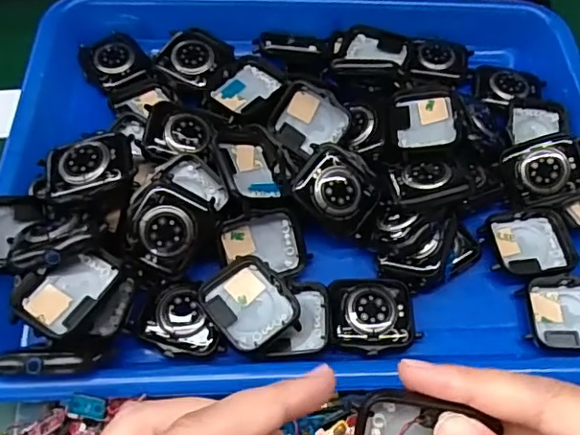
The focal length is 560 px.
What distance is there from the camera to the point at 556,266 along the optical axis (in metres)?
0.284

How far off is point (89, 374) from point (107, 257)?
0.165ft

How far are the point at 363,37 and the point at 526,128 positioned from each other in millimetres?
116

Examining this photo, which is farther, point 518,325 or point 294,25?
point 294,25

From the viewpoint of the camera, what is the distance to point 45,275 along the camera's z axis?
0.251 meters

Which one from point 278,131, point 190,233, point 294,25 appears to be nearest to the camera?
point 190,233

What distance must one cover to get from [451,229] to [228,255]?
0.369ft

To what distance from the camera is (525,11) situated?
355 mm

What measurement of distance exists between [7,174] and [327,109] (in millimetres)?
169

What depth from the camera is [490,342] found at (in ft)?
0.888

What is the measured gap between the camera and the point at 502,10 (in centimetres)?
36.1

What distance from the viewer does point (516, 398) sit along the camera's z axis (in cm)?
16.5

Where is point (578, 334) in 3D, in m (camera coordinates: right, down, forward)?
(0.140, 0.057, 0.266)

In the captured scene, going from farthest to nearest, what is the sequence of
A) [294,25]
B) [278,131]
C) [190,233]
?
1. [294,25]
2. [278,131]
3. [190,233]

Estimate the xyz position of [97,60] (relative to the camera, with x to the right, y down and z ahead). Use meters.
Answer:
(-0.115, -0.094, 0.338)

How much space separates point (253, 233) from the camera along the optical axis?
286 mm

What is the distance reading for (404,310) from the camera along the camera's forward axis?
0.881 feet

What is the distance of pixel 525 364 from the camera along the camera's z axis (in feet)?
0.868

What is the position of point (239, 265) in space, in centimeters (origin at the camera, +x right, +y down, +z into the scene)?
(-2.4, 2.3, 27.0)

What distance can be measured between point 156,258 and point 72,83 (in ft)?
0.459

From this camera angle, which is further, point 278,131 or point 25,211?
point 278,131

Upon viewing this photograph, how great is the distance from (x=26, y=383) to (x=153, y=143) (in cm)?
12.5

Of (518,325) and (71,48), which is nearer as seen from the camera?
(518,325)
